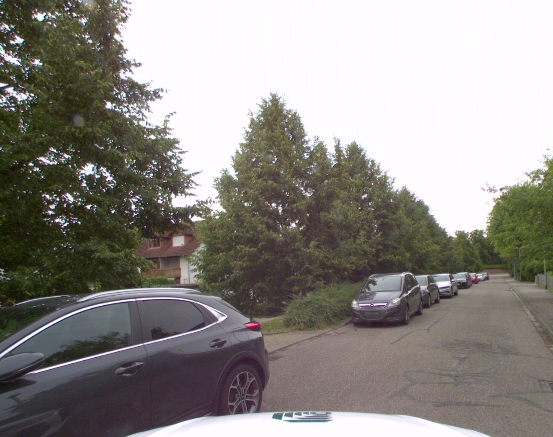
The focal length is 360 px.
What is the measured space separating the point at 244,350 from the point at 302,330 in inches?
289

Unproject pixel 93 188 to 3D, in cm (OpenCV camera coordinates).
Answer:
(-363, -55, 763)

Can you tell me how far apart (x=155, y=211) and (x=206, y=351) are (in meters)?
5.26

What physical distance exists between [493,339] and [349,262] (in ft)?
28.4

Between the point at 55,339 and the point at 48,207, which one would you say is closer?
the point at 55,339

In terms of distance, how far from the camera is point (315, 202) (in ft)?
53.2

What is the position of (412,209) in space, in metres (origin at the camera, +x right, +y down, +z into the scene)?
(13.81, -0.85, 36.54)

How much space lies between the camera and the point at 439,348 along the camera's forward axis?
22.5ft

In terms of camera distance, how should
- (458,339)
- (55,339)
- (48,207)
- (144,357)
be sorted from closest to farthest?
(144,357) < (55,339) < (458,339) < (48,207)

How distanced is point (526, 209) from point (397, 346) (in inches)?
572

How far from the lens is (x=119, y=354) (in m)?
2.66

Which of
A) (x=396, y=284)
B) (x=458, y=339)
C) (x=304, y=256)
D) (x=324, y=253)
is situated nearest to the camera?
(x=458, y=339)

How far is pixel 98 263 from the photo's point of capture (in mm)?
6569

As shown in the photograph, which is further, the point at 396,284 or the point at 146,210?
the point at 396,284

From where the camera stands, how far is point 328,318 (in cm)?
1134

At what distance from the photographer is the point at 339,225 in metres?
15.6

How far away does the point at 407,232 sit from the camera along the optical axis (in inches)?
914

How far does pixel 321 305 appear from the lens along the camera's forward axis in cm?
1164

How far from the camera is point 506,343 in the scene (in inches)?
283

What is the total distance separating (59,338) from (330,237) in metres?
12.7

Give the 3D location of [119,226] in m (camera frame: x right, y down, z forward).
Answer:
(-3.56, 0.22, 8.59)

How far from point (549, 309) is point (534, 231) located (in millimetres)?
3723

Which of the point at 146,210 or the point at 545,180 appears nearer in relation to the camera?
the point at 146,210
